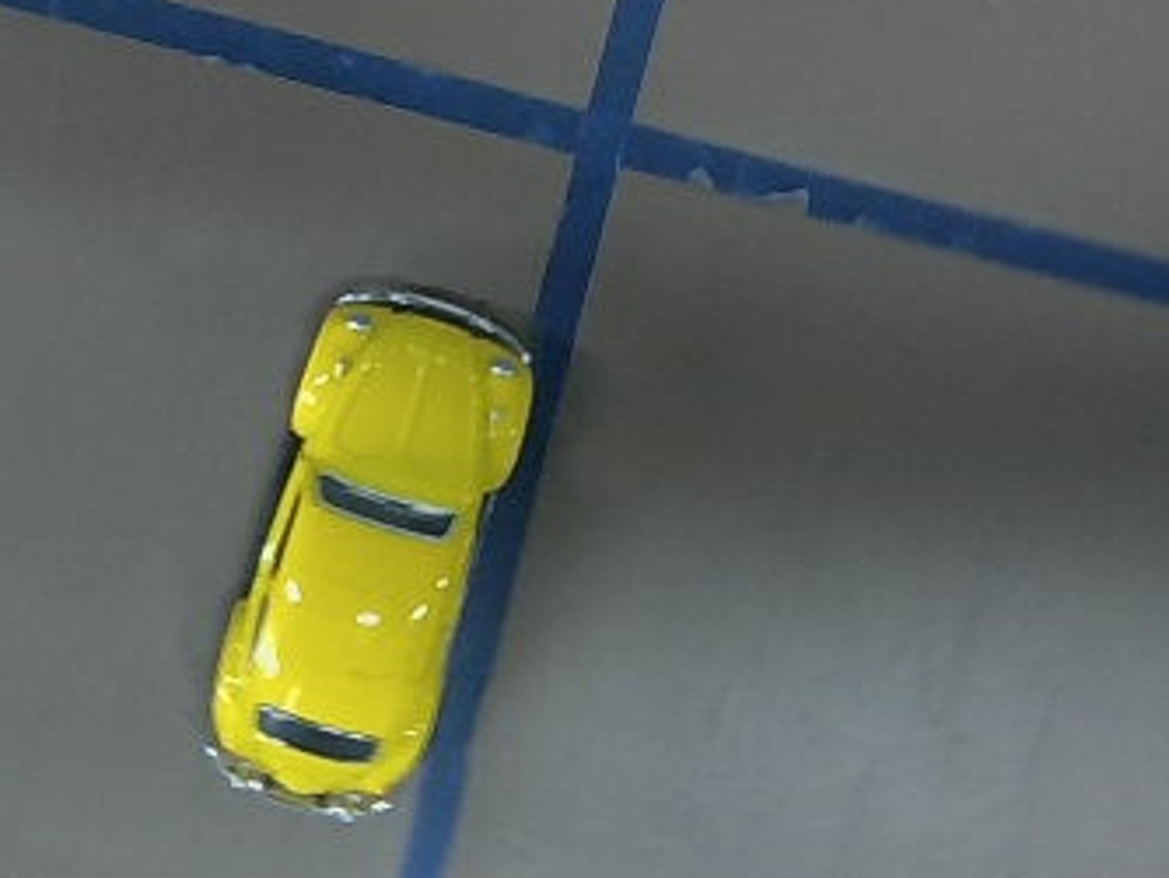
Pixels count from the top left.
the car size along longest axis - 11.1 cm.
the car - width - 4.2 cm.
